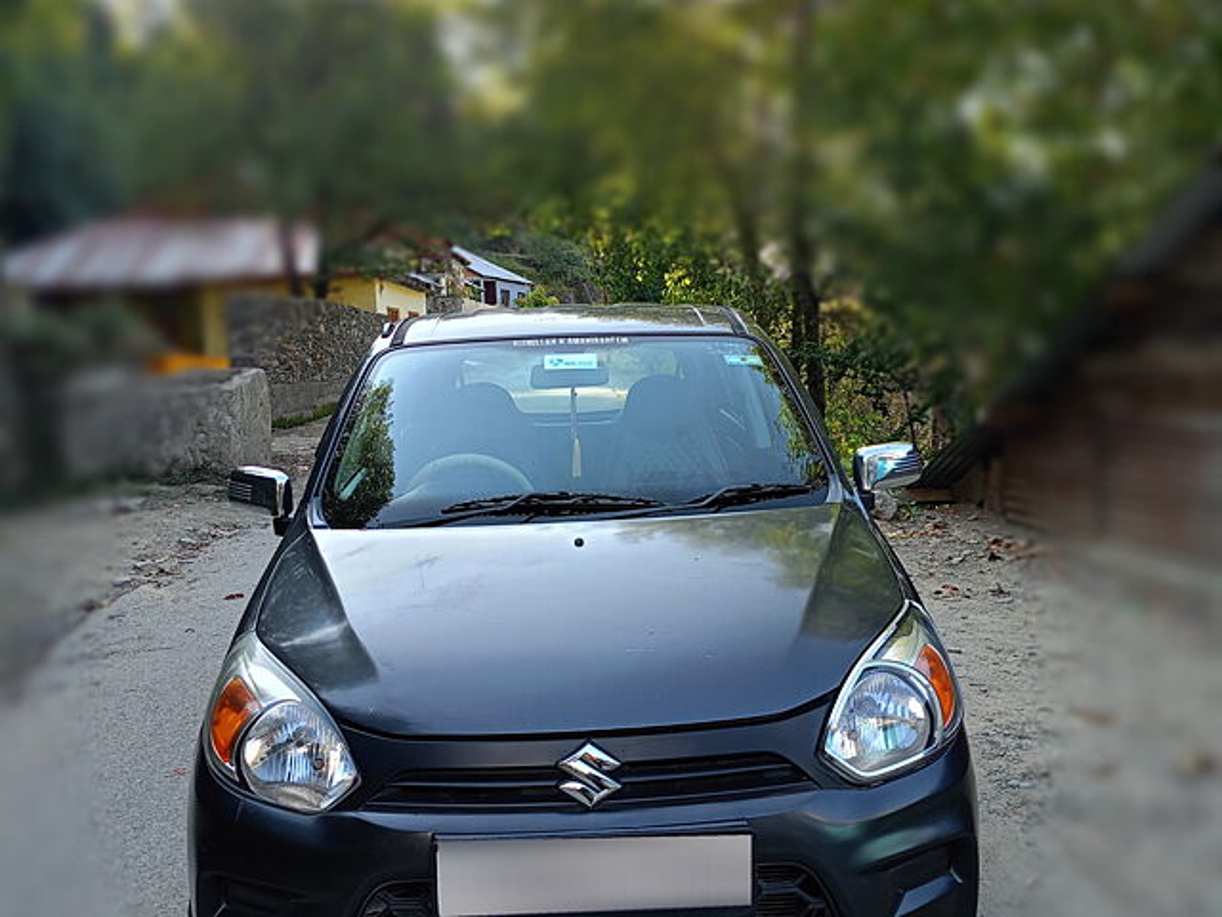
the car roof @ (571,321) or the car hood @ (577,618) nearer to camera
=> It's the car hood.
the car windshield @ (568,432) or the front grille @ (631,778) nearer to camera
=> It's the front grille.
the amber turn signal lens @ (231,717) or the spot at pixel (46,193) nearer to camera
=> It's the spot at pixel (46,193).
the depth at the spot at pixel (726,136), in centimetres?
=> It's roughly 177.6 cm from the lens.
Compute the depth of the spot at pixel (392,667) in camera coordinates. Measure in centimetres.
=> Maybe 324.6 cm.
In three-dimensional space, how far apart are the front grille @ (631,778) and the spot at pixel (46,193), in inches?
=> Somewhere around 67.0 in.
